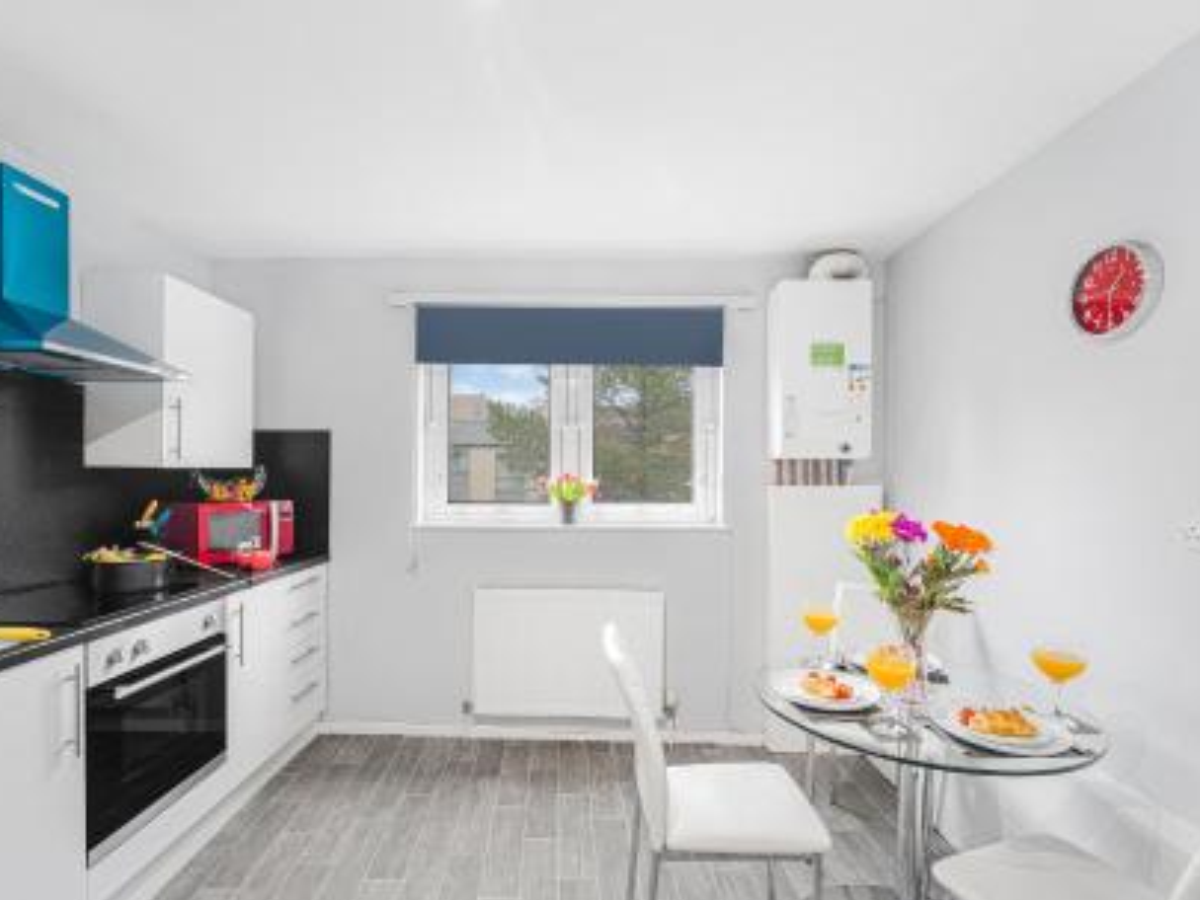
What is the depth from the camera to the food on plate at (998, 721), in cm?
171.2
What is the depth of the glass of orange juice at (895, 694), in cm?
175.4
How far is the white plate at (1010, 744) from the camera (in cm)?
165.5
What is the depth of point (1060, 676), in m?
1.817
